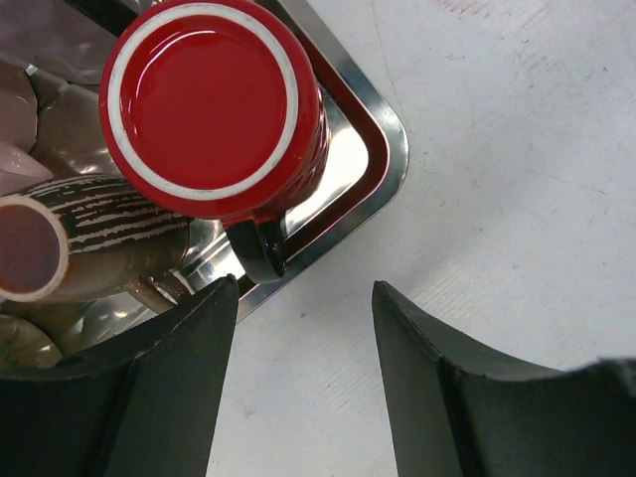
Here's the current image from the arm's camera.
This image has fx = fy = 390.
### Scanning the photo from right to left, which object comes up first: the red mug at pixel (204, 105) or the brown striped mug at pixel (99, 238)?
The red mug

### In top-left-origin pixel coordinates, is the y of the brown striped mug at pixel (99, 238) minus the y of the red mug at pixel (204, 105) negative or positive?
Positive

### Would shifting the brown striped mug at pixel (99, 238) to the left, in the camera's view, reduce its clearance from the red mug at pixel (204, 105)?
No

